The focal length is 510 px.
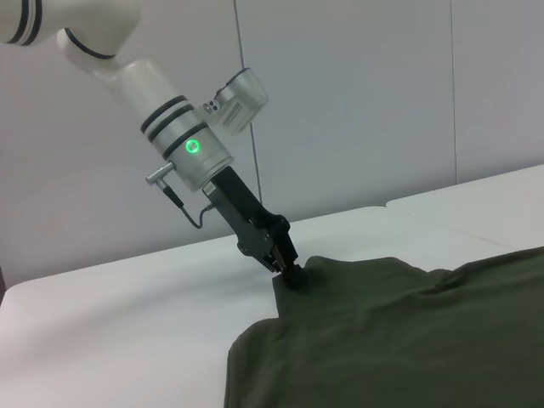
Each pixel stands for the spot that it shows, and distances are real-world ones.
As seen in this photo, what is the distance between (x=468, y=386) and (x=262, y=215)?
28.0 centimetres

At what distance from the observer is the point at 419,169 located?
0.962 meters

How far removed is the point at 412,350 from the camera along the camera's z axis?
42.7 centimetres

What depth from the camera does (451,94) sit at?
37.23 inches

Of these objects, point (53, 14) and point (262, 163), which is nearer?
point (53, 14)

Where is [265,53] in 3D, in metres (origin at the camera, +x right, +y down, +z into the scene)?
(-0.018, -0.237, 0.809)

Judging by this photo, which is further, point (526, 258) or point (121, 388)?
point (526, 258)

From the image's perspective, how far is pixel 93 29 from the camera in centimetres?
50.6

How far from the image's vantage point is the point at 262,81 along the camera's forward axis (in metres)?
0.817

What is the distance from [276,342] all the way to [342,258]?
0.768 ft

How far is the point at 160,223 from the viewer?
81.8 cm

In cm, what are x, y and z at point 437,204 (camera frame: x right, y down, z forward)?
(26.8, -0.2, 86.7)

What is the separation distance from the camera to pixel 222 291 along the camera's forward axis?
2.031 feet

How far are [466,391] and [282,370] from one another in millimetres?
140

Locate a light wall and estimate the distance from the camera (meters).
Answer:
(357,103), 0.884 meters

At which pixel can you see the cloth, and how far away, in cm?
(409,341), 44.3 cm

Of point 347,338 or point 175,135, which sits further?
point 175,135

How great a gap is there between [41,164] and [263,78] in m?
0.354

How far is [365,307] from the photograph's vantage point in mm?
509
